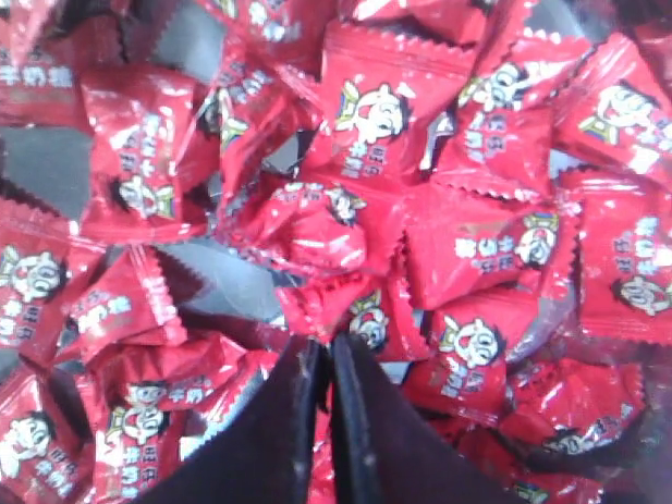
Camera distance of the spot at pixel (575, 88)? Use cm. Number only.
11.8

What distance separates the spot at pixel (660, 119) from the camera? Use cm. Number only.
10.9

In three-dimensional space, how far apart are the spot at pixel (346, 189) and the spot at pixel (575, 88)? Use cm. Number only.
5.5

